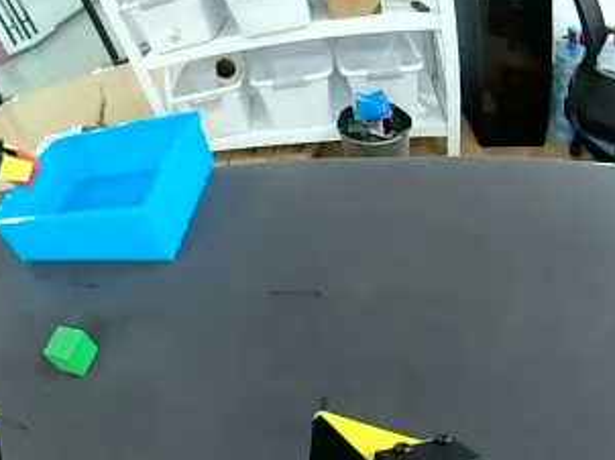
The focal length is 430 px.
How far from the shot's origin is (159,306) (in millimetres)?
360

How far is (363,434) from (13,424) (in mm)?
343

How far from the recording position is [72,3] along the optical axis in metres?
2.865

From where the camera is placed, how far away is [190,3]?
4.098ft

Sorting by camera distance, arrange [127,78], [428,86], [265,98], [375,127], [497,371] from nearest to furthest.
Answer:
[497,371]
[375,127]
[265,98]
[428,86]
[127,78]

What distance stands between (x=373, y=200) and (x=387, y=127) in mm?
1058

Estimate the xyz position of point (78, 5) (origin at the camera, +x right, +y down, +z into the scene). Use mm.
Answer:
(-1739, -1966, 2890)

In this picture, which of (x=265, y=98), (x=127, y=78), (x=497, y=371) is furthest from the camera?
(x=127, y=78)

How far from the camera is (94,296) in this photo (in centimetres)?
38.0

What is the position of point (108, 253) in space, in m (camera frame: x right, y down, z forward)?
(-0.199, 0.022, 0.401)

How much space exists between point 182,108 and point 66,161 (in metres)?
1.148

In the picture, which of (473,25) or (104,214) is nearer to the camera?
(104,214)

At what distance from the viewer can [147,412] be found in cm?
28.4

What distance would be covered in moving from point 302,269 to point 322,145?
139.2 centimetres

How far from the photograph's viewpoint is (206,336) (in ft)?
1.083

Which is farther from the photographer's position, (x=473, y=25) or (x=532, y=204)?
(x=473, y=25)

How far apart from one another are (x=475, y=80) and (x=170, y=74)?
48.75 inches

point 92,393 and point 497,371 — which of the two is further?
point 92,393

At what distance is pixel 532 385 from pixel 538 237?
5.56 inches

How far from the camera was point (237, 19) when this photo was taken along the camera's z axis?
4.148 ft

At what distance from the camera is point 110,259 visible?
411 mm

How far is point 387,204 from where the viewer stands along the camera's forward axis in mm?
408

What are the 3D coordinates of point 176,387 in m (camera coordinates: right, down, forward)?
(-0.095, 0.119, 0.298)
